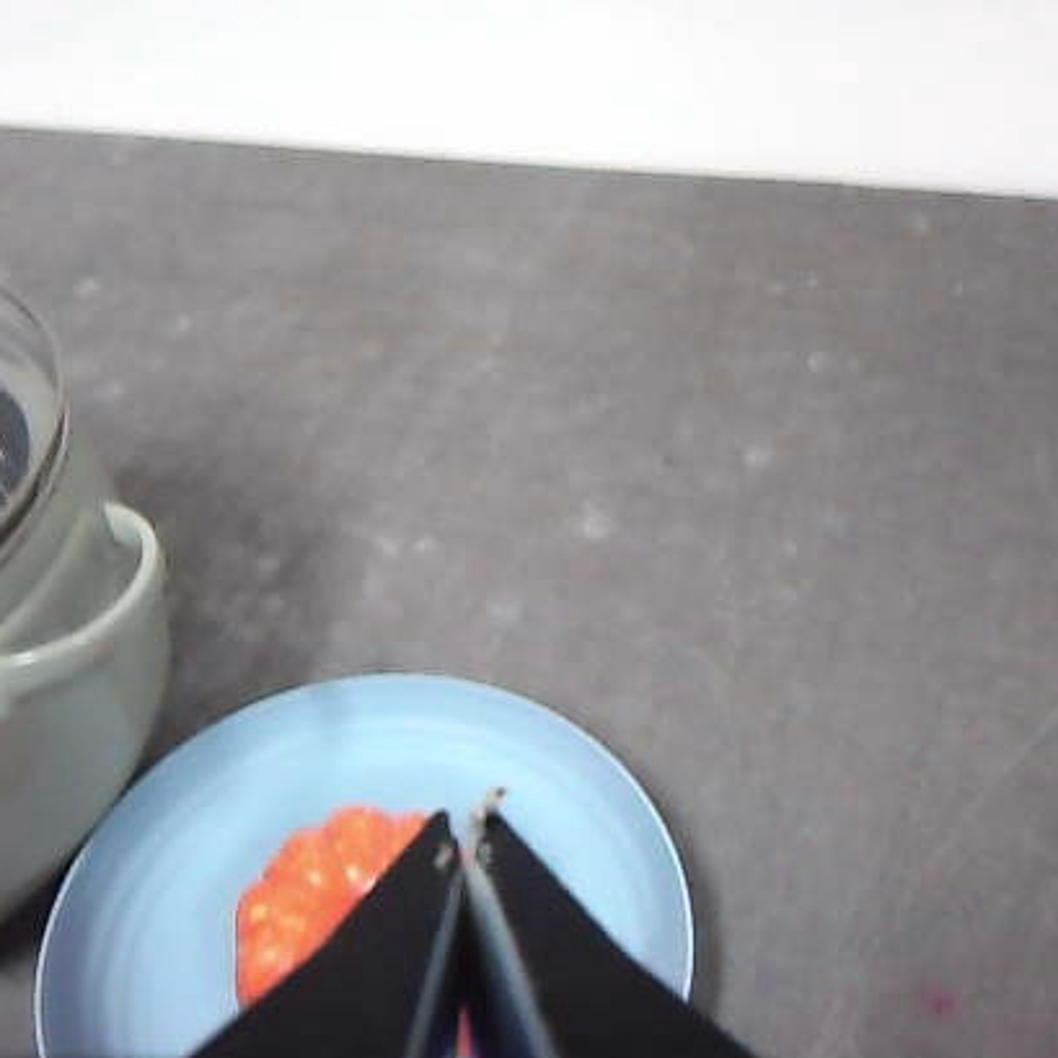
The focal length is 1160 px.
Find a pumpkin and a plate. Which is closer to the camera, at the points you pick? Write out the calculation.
Pumpkin: at (311, 906), depth ≈ 32.9 cm
Plate: at (575, 829), depth ≈ 40.1 cm
Comparison: 32.9 < 40.1
Closer: pumpkin
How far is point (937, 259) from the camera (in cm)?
64.5
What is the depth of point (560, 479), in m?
0.541
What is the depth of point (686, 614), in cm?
47.6
